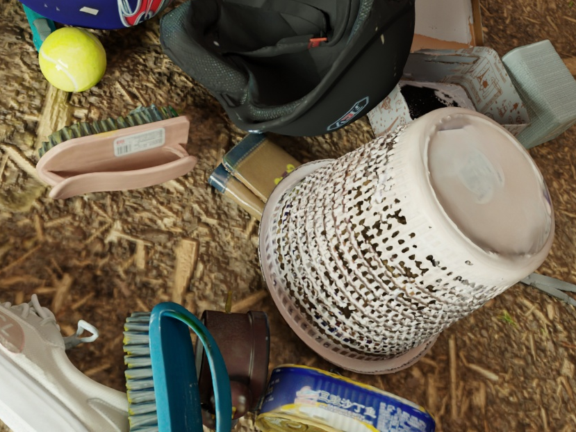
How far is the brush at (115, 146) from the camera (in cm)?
60.5
